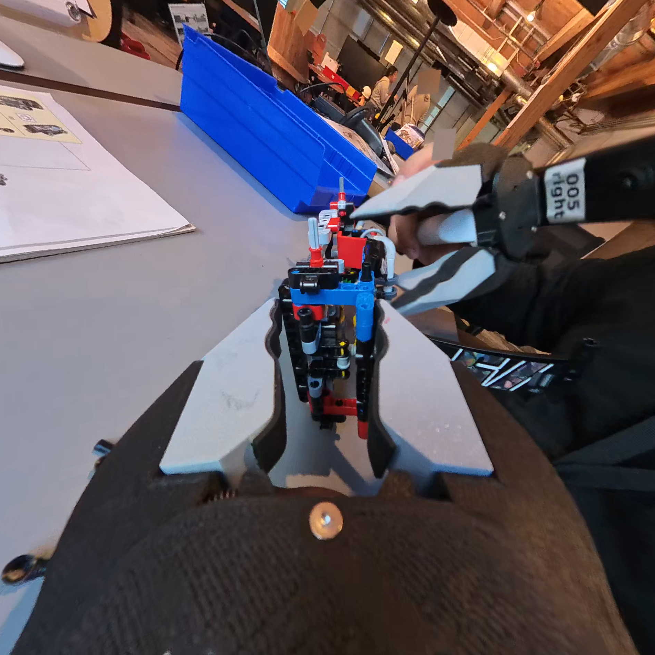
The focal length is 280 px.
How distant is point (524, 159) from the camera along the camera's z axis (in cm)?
20.1

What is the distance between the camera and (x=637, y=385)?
0.768ft

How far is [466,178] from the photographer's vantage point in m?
0.185

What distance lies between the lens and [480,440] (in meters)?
0.068

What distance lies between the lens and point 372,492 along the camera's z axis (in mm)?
187

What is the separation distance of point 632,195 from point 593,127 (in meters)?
7.359

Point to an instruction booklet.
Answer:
(70,197)

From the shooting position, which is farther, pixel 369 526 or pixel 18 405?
pixel 18 405

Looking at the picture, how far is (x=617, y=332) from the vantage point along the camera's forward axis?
27.2 cm

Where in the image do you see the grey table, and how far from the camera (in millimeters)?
[141,319], 178 millimeters

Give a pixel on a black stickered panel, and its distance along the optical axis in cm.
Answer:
[505,372], 24.7 cm

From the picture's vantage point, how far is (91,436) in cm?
12.7

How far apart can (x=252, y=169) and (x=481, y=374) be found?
0.422 metres

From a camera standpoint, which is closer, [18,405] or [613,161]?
[18,405]

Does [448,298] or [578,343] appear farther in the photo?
[578,343]

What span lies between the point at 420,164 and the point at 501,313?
0.278m

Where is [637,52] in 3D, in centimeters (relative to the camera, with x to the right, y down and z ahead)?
(437.3, -388.6, 389.4)

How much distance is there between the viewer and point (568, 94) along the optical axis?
4732mm

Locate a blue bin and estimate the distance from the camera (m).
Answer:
(270, 129), 0.384 m

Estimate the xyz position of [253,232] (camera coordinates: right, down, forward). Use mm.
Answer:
(-87, -111, 323)

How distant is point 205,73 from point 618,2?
13.738ft

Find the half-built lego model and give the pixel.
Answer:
[330,340]
